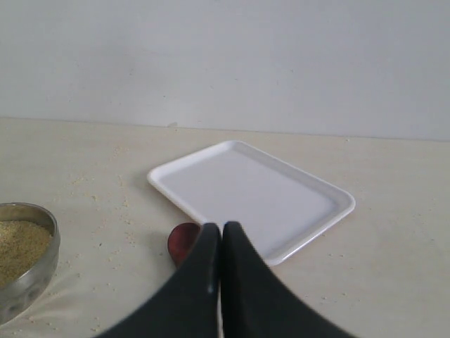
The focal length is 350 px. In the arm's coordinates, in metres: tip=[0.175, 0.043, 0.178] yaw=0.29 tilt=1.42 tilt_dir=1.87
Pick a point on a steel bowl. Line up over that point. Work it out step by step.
Steel bowl: pixel (17, 295)
Going straight down, the gripper lands: below the picture
Gap right in the picture ≈ -0.178 m
Gap up in the picture ≈ 0.115 m
Picture right, in the arm's axes = (cos(yaw), sin(yaw)) = (cos(0.29), sin(0.29)) = (0.958, 0.286)
Picture up, in the arm's axes = (-sin(yaw), cos(yaw)) = (-0.286, 0.958)
Move = gap right * picture right + gap up * picture up = -0.178 * (0.958, 0.286) + 0.115 * (-0.286, 0.958) = (-0.203, 0.059) m
Target = tip + move = (0.175, 0.043) + (-0.203, 0.059) = (-0.028, 0.102) m
Length of the move = sqrt((-0.203)^2 + 0.059^2) = 0.211 m
Already lined up (within 0.02 m)? 0.211 >= 0.02, so no
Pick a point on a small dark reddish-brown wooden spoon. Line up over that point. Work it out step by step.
Small dark reddish-brown wooden spoon: pixel (181, 239)
Going straight down, the gripper lands: below the picture
Gap right in the picture ≈ -0.050 m
Gap up in the picture ≈ 0.207 m
Picture right, in the arm's axes = (cos(yaw), sin(yaw)) = (cos(0.29), sin(0.29)) = (0.958, 0.286)
Picture up, in the arm's axes = (-sin(yaw), cos(yaw)) = (-0.286, 0.958)
Move = gap right * picture right + gap up * picture up = -0.050 * (0.958, 0.286) + 0.207 * (-0.286, 0.958) = (-0.107, 0.184) m
Target = tip + move = (0.175, 0.043) + (-0.107, 0.184) = (0.068, 0.227) m
Length of the move = sqrt((-0.107)^2 + 0.184^2) = 0.213 m
Already lined up (within 0.02 m)? 0.213 >= 0.02, so no
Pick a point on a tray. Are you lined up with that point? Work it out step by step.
Tray: pixel (230, 181)
Going straight down, the gripper lands: below the picture
Gap right in the picture ≈ 0.008 m
Gap up in the picture ≈ 0.353 m
Picture right, in the arm's axes = (cos(yaw), sin(yaw)) = (cos(0.29), sin(0.29)) = (0.958, 0.286)
Picture up, in the arm's axes = (-sin(yaw), cos(yaw)) = (-0.286, 0.958)
Move = gap right * picture right + gap up * picture up = 0.008 * (0.958, 0.286) + 0.353 * (-0.286, 0.958) = (-0.093, 0.340) m
Target = tip + move = (0.175, 0.043) + (-0.093, 0.340) = (0.082, 0.383) m
Length of the move = sqrt((-0.093)^2 + 0.340^2) = 0.352 m
Lined up (within 0.02 m)? 0.352 >= 0.02, so no
